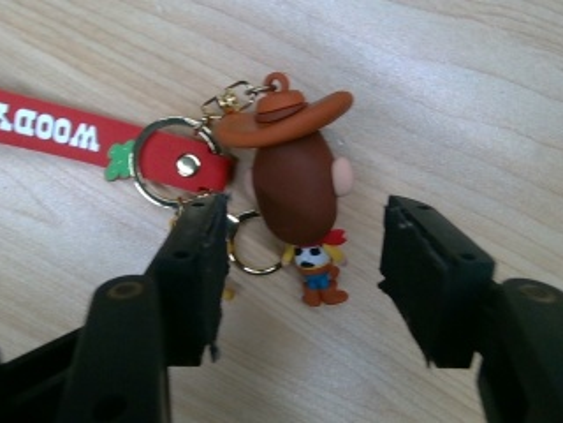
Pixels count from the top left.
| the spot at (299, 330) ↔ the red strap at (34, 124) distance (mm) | 112 |
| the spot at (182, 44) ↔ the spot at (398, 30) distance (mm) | 73 |
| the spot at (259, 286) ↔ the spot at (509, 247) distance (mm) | 93 |
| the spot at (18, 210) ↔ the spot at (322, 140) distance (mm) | 106 |
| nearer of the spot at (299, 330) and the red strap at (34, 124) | red strap at (34, 124) |
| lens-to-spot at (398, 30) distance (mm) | 130 |
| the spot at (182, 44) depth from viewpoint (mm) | 126 |
